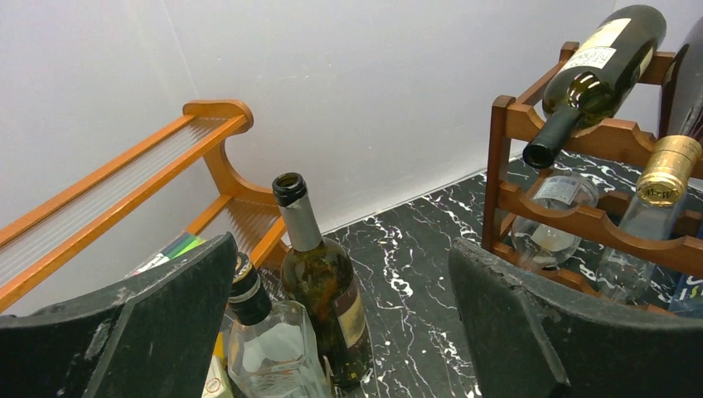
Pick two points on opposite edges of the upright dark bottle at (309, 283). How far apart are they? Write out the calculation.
Physical size ≈ 7.0 cm
Edges: (285, 292), (352, 268)
Apparent size = √((352 - 285)² + (292 - 268)²) = 71 px
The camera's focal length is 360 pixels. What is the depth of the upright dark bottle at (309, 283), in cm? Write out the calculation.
Distance = focal length × physical size / apparent size = 360 × 7.0 / 71 = 35.5 cm
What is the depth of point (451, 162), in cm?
73.8
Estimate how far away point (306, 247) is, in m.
0.329
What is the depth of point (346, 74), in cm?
57.8
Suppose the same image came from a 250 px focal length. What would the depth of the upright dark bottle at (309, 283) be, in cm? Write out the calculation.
Distance = focal length × physical size / apparent size = 250 × 7.0 / 71 = 24.6 cm
